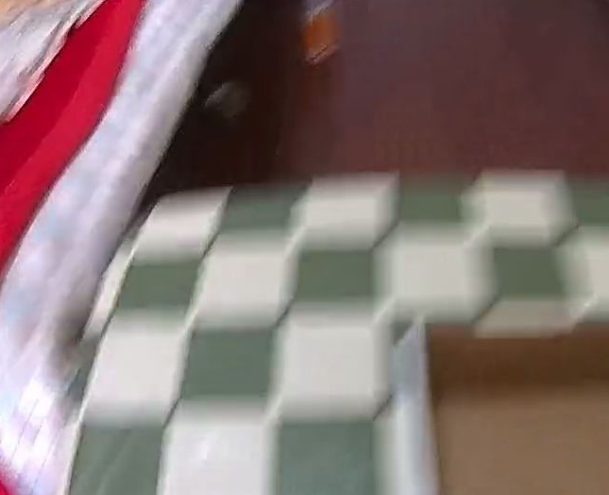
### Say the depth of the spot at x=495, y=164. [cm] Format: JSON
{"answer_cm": 123.5}

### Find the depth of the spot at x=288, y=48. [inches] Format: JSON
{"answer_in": 69.0}

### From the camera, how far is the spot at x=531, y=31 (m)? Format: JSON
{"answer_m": 1.727}

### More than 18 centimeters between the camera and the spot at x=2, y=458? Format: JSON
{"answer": true}

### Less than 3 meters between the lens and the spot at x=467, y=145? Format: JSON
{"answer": true}

